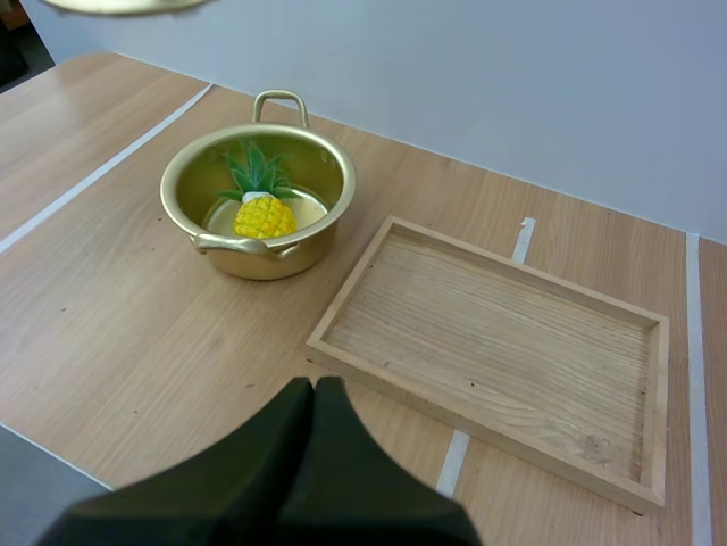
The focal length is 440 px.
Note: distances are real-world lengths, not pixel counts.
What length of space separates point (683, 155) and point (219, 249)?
42.7 centimetres

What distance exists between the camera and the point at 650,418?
0.316 m

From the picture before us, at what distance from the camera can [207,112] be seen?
0.556m

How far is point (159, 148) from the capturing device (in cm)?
50.6

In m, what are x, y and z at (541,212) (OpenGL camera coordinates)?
(0.188, 0.070, -0.472)

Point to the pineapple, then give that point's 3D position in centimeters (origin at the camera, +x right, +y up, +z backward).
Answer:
(264, 215), at (-8.5, 5.2, -36.7)

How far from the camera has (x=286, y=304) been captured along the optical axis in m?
0.383

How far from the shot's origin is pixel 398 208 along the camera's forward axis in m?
0.463

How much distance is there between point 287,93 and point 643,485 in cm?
43.2

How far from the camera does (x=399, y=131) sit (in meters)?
0.528

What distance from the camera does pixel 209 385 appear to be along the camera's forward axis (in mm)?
334

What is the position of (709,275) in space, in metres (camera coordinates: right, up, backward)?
(0.337, 0.002, -0.428)

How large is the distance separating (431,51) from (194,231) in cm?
29.6

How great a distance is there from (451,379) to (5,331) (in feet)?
1.179

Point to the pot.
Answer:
(256, 262)

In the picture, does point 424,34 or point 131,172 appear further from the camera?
point 131,172

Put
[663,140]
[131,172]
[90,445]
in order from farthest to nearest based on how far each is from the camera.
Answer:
[131,172]
[663,140]
[90,445]

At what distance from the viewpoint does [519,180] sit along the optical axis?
50.3cm

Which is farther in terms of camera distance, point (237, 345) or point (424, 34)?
point (424, 34)
